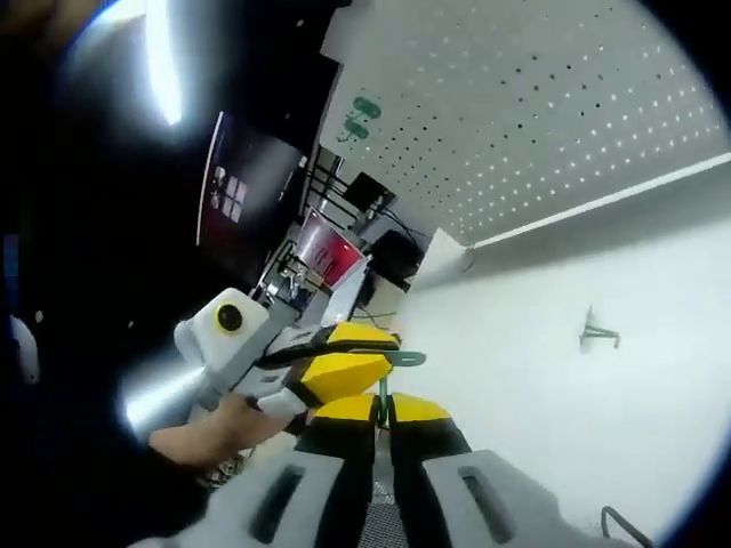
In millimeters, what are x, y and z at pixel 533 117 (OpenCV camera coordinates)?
(172, -182, 182)

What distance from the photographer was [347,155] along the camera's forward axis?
397 mm

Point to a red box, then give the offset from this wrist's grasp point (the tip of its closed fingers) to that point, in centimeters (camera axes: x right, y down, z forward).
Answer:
(324, 257), offset (-21.2, -13.9, 74.1)

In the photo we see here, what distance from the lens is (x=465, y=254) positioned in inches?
19.35

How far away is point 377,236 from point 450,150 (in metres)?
2.65

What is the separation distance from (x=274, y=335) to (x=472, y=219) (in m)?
0.36

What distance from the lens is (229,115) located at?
0.47 metres

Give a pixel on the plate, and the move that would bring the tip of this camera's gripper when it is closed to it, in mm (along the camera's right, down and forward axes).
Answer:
[537, 103], offset (158, -245, 36)

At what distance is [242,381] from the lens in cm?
15.9

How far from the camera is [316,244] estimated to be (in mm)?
838

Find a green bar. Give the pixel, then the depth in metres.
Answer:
[407, 357], 0.125 metres

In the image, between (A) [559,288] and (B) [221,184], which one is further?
(B) [221,184]

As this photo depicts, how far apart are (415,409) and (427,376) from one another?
31.6 cm

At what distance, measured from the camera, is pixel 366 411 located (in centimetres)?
8.5

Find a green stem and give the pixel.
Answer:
(384, 385)

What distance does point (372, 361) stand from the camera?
11.6cm

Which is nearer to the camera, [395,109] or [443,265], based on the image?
[395,109]

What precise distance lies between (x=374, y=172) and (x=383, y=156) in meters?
0.05

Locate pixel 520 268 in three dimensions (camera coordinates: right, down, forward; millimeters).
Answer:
(212, -17, 321)

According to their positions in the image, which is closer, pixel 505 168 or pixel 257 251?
pixel 505 168

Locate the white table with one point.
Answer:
(594, 411)

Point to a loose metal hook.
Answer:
(596, 333)

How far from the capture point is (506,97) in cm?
18.0
